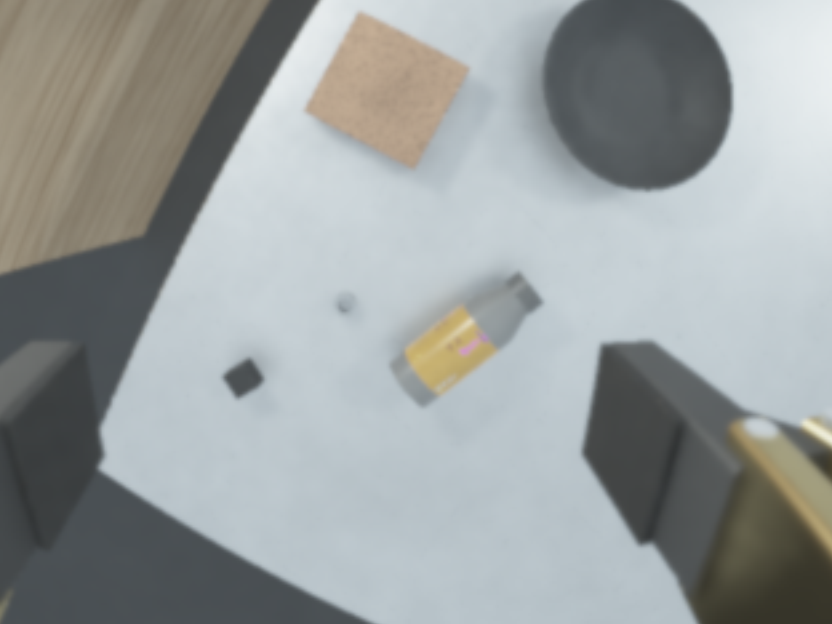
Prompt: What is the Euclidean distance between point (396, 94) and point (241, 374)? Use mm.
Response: 235 millimeters

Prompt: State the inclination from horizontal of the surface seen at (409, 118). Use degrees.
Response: 0°

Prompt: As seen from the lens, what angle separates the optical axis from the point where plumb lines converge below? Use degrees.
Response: 13°

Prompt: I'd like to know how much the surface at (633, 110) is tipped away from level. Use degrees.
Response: 0°

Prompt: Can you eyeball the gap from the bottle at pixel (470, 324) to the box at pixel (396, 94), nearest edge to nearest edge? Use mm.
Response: 97 millimeters

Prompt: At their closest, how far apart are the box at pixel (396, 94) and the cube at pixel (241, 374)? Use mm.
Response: 187 millimeters

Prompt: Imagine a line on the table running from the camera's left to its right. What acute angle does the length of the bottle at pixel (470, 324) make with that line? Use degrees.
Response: 40°

